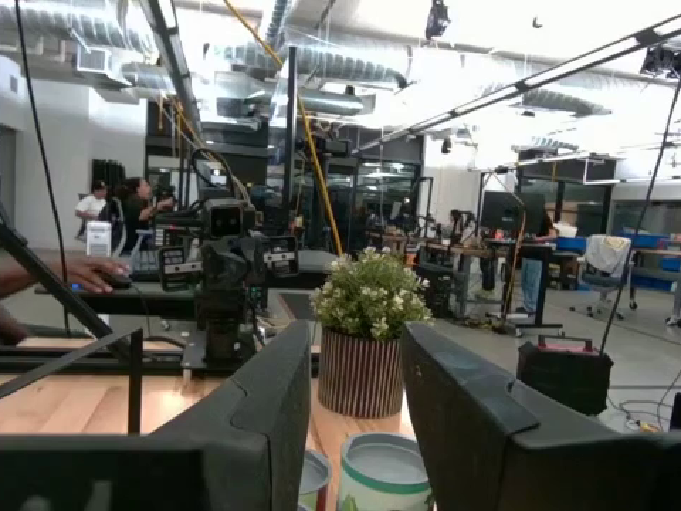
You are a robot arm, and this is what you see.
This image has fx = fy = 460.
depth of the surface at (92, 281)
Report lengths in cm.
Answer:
approximately 99.2cm
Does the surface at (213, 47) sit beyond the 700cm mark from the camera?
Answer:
no
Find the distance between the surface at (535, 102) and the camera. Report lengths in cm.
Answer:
approximately 482.6cm
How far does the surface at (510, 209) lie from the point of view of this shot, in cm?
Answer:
approximately 434.4cm
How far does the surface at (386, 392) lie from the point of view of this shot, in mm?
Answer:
approximately 638mm
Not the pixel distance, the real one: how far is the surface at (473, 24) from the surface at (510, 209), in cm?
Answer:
approximately 163.7cm
